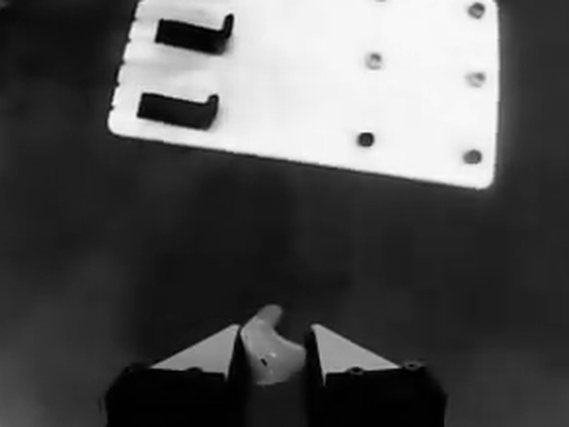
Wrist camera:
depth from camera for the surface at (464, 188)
27.6cm.
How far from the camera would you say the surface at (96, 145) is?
30.7cm.
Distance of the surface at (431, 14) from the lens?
27.3cm.
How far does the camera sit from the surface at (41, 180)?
31.2cm.
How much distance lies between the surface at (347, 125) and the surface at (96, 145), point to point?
19.8cm.
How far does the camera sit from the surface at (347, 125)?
28.2cm.
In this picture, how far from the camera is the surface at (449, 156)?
27.3cm.
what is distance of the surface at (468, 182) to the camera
27.2cm.
